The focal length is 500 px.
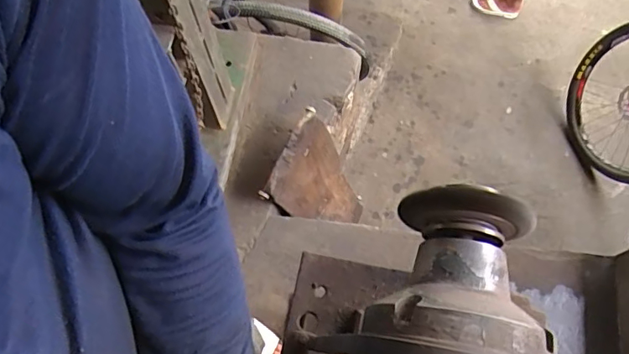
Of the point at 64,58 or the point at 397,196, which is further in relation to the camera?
the point at 397,196

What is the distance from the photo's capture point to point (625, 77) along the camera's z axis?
2161mm

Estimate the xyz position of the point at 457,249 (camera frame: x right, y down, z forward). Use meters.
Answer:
(0.121, 0.061, 0.420)

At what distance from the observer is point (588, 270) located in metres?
1.332

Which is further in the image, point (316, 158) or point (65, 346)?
point (316, 158)

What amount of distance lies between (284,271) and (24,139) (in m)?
1.169

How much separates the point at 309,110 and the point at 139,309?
1.097 metres

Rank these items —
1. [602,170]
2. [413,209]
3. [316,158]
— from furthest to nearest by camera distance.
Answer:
[602,170] > [316,158] > [413,209]

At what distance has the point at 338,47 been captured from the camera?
5.384ft

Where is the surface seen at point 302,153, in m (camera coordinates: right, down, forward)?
(-0.034, -0.068, 1.403)

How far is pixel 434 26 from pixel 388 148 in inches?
31.91

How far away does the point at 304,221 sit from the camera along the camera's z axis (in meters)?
1.420

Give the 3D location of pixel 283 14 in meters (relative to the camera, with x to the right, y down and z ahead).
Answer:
(-0.100, -0.530, 1.618)

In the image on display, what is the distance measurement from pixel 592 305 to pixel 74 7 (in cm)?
142.0

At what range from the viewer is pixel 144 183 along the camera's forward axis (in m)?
0.299

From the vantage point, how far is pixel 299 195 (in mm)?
1507

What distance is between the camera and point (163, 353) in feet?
1.135

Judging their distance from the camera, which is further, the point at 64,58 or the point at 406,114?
the point at 406,114

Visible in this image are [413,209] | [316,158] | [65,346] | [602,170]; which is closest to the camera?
[65,346]

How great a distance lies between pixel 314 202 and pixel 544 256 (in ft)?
2.309

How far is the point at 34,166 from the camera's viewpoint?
24.0 centimetres

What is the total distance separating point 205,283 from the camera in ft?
1.151

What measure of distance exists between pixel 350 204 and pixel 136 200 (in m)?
1.664
